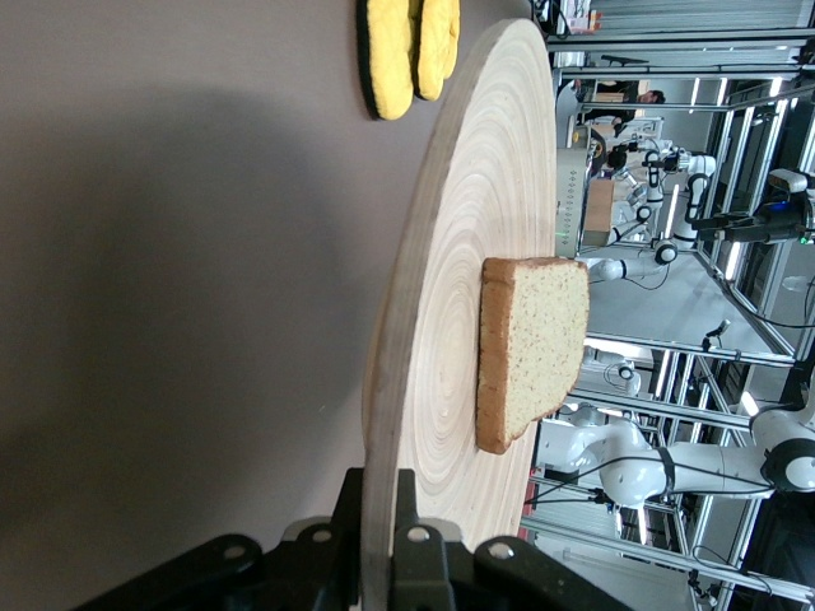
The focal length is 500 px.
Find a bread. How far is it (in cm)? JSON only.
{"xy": [532, 298], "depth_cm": 26.4}
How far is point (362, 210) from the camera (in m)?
0.432
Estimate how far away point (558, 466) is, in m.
1.178
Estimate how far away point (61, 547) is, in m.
0.199
